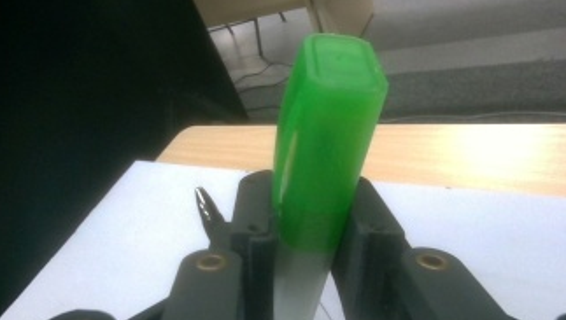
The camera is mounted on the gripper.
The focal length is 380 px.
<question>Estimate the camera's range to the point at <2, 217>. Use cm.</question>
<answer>97.2 centimetres.</answer>
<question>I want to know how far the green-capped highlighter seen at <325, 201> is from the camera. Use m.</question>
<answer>0.080 metres.</answer>
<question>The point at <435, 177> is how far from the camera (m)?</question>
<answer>0.338 metres.</answer>
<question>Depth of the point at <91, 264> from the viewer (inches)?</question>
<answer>15.2 inches.</answer>
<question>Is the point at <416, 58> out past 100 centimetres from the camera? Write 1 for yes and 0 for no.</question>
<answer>1</answer>
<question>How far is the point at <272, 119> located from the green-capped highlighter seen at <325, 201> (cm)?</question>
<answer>165.6 centimetres.</answer>
